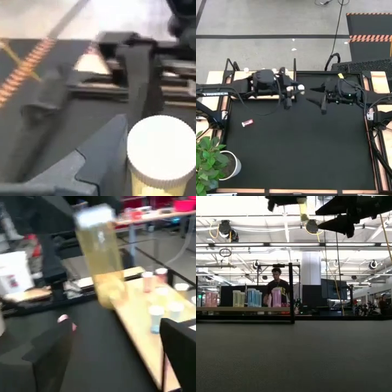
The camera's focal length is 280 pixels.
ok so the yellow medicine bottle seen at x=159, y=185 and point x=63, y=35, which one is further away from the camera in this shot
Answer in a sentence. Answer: The more distant is point x=63, y=35.
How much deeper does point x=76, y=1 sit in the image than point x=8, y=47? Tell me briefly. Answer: 0.66 m, approximately.
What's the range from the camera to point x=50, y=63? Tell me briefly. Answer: Approximately 2.37 m.
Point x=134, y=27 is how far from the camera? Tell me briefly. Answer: Estimated at 2.63 m.
